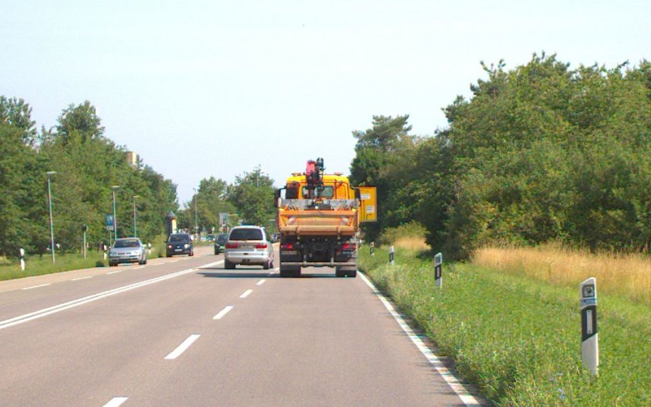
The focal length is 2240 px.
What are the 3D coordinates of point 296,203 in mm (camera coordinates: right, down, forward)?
(-895, -12, 69937)

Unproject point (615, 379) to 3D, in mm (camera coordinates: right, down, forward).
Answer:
(2197, 1324, 16924)

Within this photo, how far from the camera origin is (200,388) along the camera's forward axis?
2171cm

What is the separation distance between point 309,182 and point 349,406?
55959 mm

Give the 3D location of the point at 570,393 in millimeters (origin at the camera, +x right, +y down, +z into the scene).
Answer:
(1757, 1355, 16066)

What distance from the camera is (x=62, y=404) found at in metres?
19.5

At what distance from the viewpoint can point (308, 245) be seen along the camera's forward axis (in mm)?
70628

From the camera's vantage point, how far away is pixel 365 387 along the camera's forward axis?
2175 centimetres

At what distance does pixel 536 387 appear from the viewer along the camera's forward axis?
18.2 meters

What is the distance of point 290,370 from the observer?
24.7m

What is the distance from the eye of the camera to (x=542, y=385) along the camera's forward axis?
17.3 m

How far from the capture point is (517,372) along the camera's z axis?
19184mm

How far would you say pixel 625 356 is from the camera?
1874 cm
